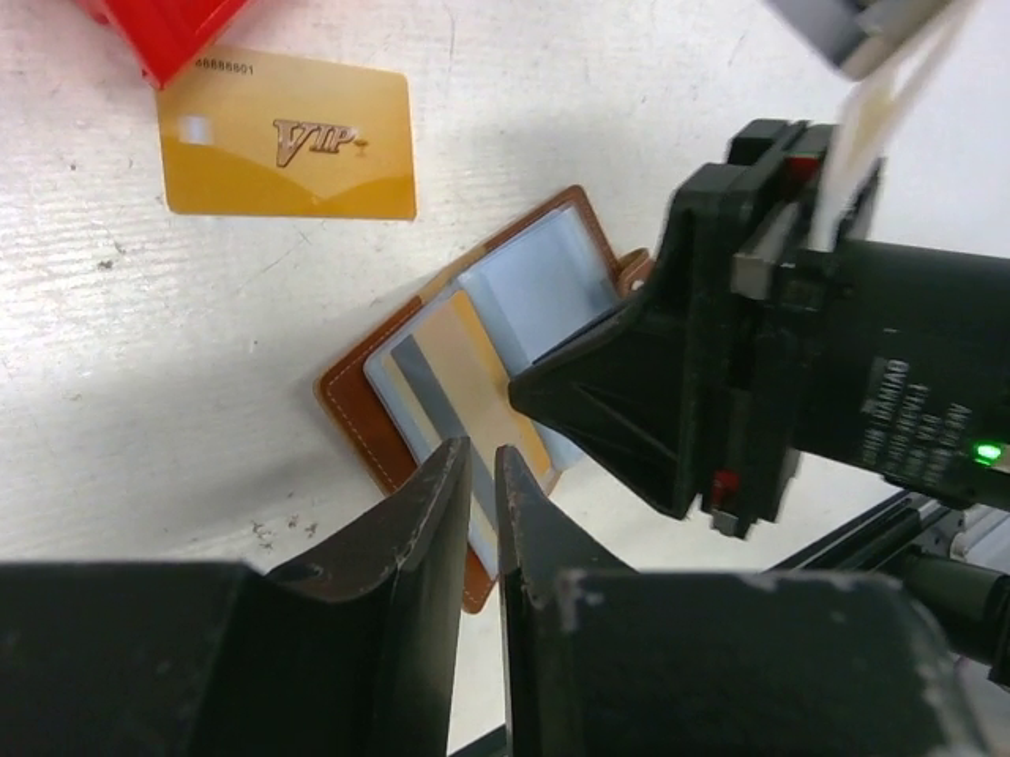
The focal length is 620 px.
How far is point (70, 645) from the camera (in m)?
0.03
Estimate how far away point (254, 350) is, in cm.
20.9
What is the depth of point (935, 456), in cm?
13.6
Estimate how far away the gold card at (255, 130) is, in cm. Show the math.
Physical size: about 8.5 cm
Endpoints: (160, 128), (411, 135)
Size in pixels = sqrt((411 - 160)^2 + (135 - 128)^2) = 251 px
Depth = focal length * physical size / size in pixels = 620 * 8.5 / 251 = 21.0 cm
